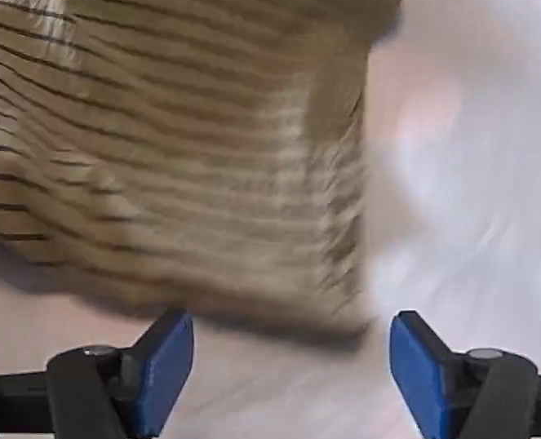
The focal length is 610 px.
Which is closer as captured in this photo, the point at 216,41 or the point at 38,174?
the point at 38,174

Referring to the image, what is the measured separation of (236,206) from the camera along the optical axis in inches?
10.64

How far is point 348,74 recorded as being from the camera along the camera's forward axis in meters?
0.314

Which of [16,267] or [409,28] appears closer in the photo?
[16,267]

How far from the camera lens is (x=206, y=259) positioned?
0.250m

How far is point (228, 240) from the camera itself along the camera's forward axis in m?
0.261

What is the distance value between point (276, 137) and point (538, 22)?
0.698 feet

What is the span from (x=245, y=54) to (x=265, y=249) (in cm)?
10.1

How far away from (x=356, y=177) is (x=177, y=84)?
96 millimetres

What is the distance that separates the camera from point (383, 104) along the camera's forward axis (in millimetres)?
316

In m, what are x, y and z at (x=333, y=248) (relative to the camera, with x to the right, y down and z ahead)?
(0.028, 0.013, 0.268)

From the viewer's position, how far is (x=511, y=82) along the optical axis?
13.17 inches

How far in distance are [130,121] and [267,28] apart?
0.087 meters

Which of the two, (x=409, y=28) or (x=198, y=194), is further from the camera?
(x=409, y=28)

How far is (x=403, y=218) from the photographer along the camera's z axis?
0.284 meters

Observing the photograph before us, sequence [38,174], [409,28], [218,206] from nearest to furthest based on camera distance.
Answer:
[38,174] → [218,206] → [409,28]

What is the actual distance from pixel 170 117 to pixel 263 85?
51mm

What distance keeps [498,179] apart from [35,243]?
0.226m

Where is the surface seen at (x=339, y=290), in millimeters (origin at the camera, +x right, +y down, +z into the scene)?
(29, 30, 259)

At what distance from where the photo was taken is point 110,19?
0.900 feet

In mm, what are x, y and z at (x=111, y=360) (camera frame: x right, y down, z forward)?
(-26, 23, 95)

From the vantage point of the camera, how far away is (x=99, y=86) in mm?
269

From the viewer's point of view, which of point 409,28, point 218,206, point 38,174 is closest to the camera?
point 38,174
